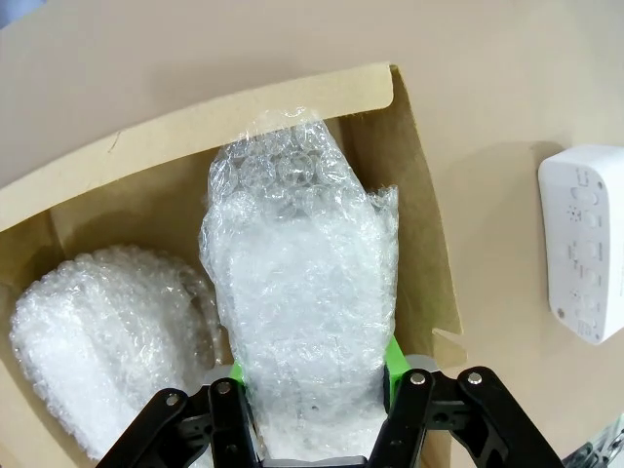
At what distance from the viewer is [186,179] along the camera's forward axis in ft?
0.590

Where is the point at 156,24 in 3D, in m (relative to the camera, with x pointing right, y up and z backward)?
(-0.087, 0.118, -0.156)

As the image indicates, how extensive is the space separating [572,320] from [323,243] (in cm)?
23.4

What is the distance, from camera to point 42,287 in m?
0.111

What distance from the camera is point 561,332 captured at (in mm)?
262

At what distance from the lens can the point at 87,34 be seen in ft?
0.488

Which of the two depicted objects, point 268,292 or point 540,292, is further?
point 540,292

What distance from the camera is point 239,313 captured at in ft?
0.339

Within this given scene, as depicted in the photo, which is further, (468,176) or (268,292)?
(468,176)

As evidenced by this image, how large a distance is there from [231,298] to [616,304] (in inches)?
9.47

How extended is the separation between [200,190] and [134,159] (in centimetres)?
9.0

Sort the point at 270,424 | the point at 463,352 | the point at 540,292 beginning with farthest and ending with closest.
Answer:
the point at 540,292
the point at 463,352
the point at 270,424

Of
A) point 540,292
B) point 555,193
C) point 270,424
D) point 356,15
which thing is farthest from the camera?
point 540,292

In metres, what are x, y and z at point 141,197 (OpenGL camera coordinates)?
(-0.095, 0.023, -0.177)

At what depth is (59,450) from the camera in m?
0.119

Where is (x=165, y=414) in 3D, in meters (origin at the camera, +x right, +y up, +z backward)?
(-0.044, -0.051, -0.088)

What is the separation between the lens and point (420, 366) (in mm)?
113

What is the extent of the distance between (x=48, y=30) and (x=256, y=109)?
17.8cm

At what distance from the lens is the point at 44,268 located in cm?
15.4

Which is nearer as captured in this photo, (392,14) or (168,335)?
(168,335)

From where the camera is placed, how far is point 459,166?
0.671 ft

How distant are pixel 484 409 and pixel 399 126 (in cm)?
9.4

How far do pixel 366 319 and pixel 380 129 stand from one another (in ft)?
0.237
